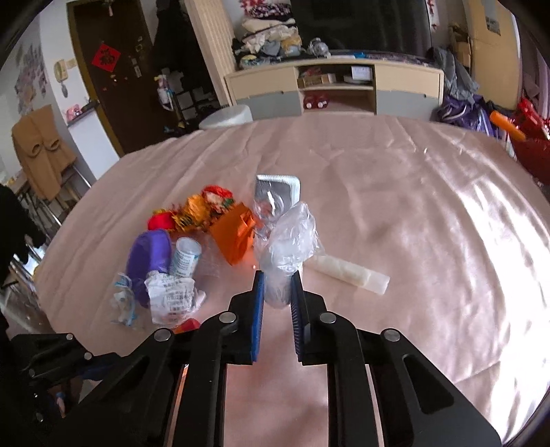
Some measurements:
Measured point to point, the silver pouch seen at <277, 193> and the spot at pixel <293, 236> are 2.0 inches apart.
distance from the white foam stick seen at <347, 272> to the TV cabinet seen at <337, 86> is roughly 54.9 inches
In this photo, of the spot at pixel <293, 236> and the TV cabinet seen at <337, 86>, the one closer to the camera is the spot at pixel <293, 236>.
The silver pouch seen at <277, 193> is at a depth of 6.0 inches.
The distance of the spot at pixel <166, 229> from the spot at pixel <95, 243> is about 7.1 inches.
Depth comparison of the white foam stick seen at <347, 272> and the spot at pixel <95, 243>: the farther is the spot at pixel <95, 243>.
